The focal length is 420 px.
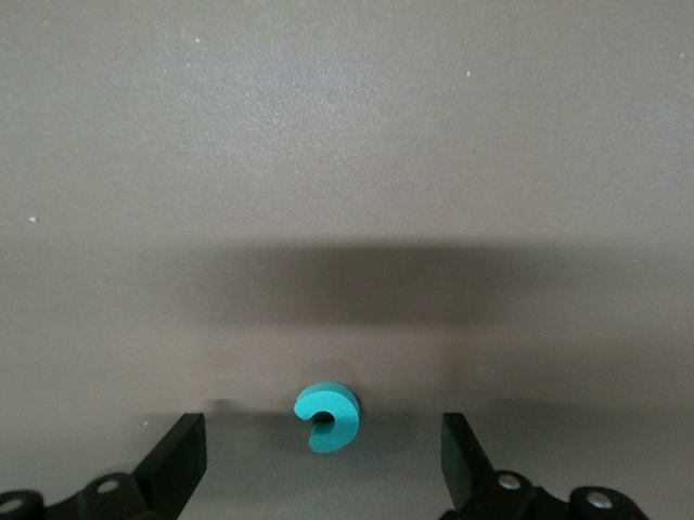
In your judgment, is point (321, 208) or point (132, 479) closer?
point (132, 479)

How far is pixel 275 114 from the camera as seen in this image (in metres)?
0.141

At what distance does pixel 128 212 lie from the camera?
0.480 feet

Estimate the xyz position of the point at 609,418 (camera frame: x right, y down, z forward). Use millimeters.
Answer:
(100, 59, 160)

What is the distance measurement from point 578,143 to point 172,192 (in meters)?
0.141

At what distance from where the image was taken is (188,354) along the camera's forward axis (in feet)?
0.509

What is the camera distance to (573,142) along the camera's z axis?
0.469ft

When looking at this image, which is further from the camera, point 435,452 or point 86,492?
point 435,452

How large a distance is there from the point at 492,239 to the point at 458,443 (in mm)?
69

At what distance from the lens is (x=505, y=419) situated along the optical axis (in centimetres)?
16.0

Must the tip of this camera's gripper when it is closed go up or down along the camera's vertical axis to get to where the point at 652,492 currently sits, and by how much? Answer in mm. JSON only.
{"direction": "down", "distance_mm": 28}

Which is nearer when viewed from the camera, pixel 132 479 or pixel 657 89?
pixel 132 479

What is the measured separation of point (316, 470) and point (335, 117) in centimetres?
13.2

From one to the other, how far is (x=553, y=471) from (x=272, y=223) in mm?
145

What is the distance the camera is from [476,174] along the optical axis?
14.5 centimetres

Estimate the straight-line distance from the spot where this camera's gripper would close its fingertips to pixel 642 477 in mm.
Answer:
128

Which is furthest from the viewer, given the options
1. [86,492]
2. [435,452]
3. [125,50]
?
[435,452]

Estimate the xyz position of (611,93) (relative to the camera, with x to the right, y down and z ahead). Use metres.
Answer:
(0.088, -0.058, 0.140)

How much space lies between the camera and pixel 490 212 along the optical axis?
0.482ft

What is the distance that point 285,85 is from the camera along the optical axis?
14.0cm

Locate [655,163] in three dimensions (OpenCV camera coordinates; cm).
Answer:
(10.6, -3.5, 14.4)

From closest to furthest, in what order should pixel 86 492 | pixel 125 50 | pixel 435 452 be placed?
1. pixel 86 492
2. pixel 125 50
3. pixel 435 452

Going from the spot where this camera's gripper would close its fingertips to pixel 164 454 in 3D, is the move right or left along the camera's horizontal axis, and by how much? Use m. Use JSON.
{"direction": "left", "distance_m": 0.044}

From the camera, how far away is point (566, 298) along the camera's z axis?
0.499 feet

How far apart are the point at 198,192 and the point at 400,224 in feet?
0.233

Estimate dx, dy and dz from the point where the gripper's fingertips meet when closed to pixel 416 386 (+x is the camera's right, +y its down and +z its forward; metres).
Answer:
(0.035, -0.017, -0.006)

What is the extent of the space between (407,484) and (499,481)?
0.225 ft
